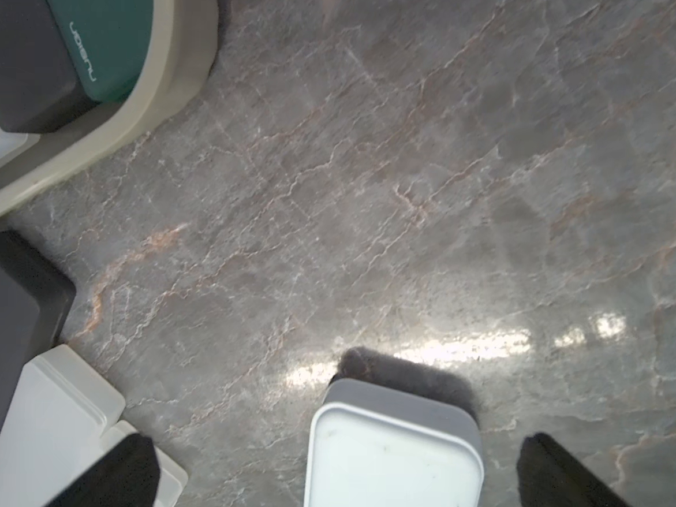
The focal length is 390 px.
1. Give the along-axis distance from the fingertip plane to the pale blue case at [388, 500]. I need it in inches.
2.4in
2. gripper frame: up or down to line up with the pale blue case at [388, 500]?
down
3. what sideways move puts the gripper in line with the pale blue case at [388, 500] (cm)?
right by 2.9cm
